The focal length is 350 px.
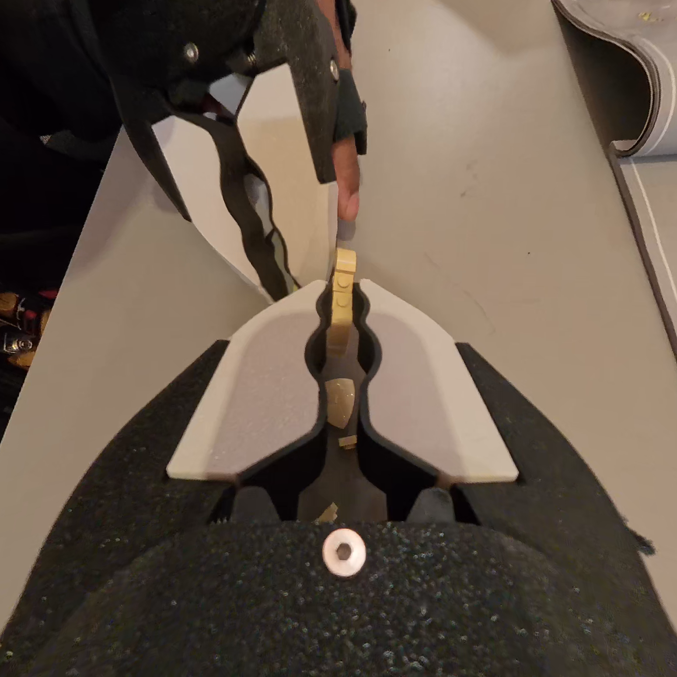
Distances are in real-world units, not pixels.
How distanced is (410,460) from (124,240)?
209 millimetres

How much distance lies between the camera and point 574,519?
6.0 cm

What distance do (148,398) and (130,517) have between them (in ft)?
0.435

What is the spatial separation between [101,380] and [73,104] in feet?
0.625

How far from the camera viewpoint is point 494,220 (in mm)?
187

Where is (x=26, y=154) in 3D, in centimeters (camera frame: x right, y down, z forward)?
(-17.9, -10.6, 19.5)

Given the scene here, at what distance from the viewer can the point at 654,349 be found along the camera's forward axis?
0.535 ft

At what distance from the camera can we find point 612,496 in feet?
0.493

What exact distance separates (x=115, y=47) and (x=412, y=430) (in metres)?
0.168

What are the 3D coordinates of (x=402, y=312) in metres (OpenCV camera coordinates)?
(0.020, -0.009, 0.107)

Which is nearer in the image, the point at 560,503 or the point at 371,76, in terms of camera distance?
the point at 560,503

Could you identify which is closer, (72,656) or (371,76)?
(72,656)

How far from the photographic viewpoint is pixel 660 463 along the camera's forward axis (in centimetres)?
15.2

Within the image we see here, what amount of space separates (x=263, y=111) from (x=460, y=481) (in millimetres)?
132

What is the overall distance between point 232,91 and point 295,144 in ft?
0.150

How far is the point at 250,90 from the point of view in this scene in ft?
0.392

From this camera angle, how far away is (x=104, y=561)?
0.055m

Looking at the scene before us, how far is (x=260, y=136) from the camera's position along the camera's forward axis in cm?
12.7

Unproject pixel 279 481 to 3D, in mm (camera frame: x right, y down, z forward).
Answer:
(-11, 27, 71)

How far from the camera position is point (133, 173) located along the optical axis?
0.219 metres
